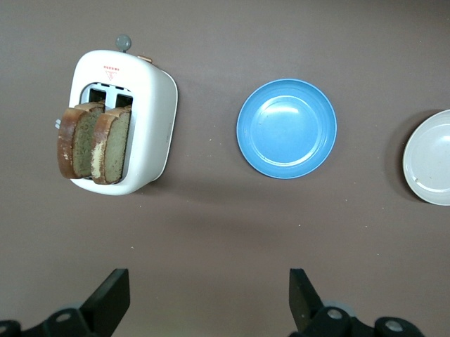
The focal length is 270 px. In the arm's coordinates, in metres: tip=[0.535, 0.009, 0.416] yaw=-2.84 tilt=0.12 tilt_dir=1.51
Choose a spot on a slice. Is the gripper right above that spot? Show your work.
Slice: at (113, 123)
Spot straight below the gripper: (230, 161)
Gap right in the picture ≈ -0.147 m
Gap up in the picture ≈ 0.089 m
Picture right, in the arm's axes = (cos(yaw), sin(yaw)) = (cos(-2.84), sin(-2.84)) = (-0.955, -0.297)
Picture up, in the arm's axes = (-sin(yaw), cos(yaw)) = (0.297, -0.955)
Move = gap right × picture right + gap up × picture up = -0.147 × (-0.955, -0.297) + 0.089 × (0.297, -0.955) = (0.167, -0.041) m
New position = tip + move = (0.535, 0.009) + (0.167, -0.041) = (0.702, -0.032) m
Distance to move = √(0.167² + (-0.041)²) = 0.172 m
Lined up (within 0.02 m)? 0.172 ≥ 0.02, so no
